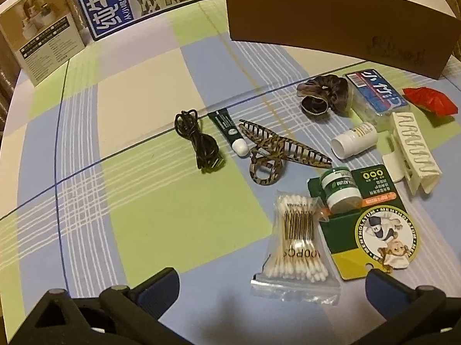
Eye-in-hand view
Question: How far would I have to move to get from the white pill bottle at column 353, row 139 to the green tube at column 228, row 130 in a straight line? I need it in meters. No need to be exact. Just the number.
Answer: 0.14

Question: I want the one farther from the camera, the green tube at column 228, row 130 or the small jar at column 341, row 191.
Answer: green tube

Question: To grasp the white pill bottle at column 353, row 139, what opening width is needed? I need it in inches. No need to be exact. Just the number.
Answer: 1

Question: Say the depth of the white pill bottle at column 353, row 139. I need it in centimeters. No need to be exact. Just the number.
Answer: 29

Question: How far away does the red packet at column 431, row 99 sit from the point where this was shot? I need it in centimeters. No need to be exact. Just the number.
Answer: 32

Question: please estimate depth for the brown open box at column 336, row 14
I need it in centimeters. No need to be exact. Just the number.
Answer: 34

